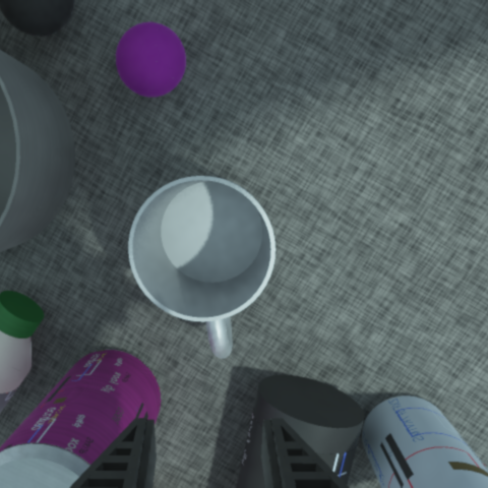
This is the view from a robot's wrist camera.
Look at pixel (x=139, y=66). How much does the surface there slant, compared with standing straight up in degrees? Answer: 67
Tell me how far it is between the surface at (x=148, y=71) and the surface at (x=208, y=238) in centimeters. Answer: 10.4
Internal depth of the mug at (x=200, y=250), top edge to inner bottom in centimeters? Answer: 7.1
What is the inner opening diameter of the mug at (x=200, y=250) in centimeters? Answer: 6.6
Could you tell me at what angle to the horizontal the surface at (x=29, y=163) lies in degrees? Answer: 89
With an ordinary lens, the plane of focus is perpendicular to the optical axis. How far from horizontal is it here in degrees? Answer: 8
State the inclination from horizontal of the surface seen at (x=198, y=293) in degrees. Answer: 88
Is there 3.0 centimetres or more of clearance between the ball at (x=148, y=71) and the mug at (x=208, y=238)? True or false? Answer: true
